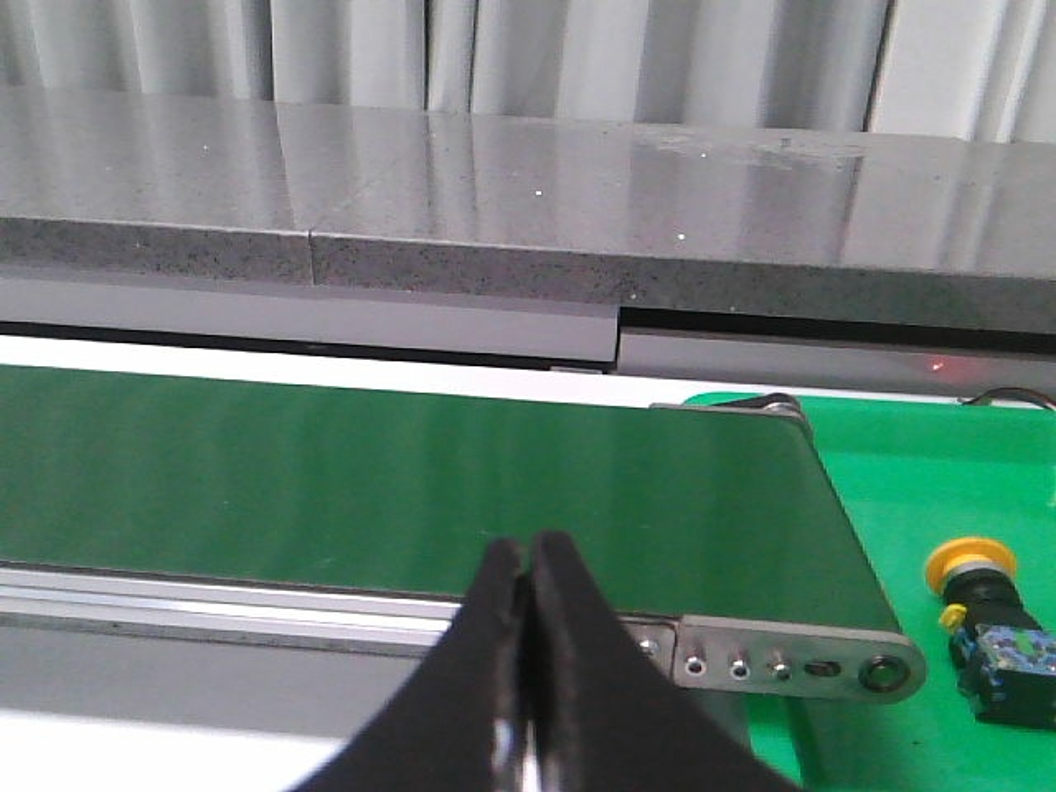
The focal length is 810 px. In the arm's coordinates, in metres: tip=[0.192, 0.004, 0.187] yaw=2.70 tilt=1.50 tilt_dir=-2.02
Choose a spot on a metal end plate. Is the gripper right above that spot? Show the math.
Metal end plate: at (791, 655)
Going straight down, the gripper lands: below the picture
Error right in the picture ≈ 0.084 m
Error up in the picture ≈ 0.114 m
Picture right, in the arm's axes = (cos(yaw), sin(yaw)) = (cos(2.70), sin(2.70)) = (-0.904, 0.427)
Picture up, in the arm's axes = (-sin(yaw), cos(yaw)) = (-0.427, -0.904)
Move = error right * picture right + error up * picture up = 0.084 * (-0.904, 0.427) + 0.114 * (-0.427, -0.904) = (-0.125, -0.067) m
New position = tip + move = (0.192, 0.004) + (-0.125, -0.067) = (0.067, -0.063) m
Distance to move = sqrt((-0.125)^2 + (-0.067)^2) = 0.142 m
Lined up (within 0.02 m)? 0.142 >= 0.02, so no
